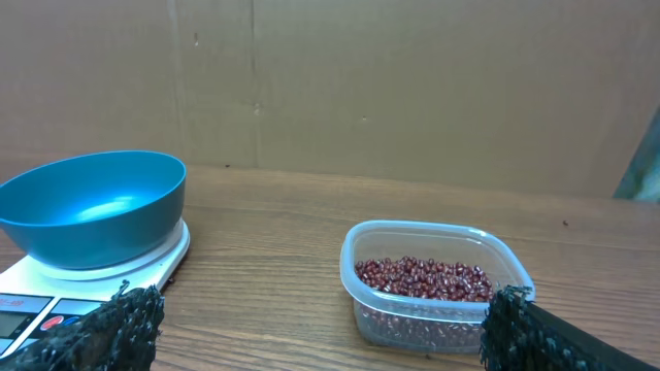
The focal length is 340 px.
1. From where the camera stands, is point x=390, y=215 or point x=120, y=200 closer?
point x=120, y=200
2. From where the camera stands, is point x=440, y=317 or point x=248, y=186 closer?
point x=440, y=317
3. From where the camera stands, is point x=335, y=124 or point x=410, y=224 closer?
point x=410, y=224
